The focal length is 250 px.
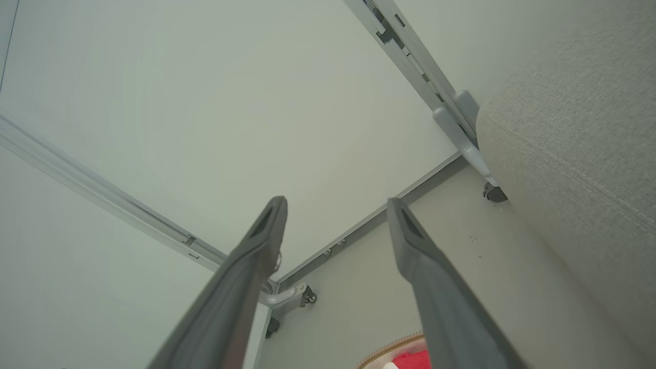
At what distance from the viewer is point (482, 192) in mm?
703

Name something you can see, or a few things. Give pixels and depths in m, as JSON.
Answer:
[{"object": "seat", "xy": [579, 153], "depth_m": 0.235}]

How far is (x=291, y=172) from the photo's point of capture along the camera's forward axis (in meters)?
0.838

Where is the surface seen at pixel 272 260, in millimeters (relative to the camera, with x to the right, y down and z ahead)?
(-19, 27, 89)

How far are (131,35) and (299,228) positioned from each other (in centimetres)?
76.9

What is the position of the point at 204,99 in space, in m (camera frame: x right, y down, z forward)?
(-0.354, -0.245, 0.719)

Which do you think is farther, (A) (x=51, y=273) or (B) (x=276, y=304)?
(B) (x=276, y=304)

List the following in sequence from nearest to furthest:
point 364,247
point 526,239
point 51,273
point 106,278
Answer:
1. point 526,239
2. point 51,273
3. point 106,278
4. point 364,247

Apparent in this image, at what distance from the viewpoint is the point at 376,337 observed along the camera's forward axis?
26.49 inches

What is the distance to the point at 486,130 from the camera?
1.298 ft

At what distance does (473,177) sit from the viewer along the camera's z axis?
763mm

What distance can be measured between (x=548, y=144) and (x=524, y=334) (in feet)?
1.241

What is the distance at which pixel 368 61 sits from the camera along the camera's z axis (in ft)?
2.153

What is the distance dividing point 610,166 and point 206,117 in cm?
83.4

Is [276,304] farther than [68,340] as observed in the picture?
Yes

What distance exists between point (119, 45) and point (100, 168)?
1.460ft

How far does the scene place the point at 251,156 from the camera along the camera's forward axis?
2.667 ft

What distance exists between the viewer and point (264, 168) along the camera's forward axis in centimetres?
83.4
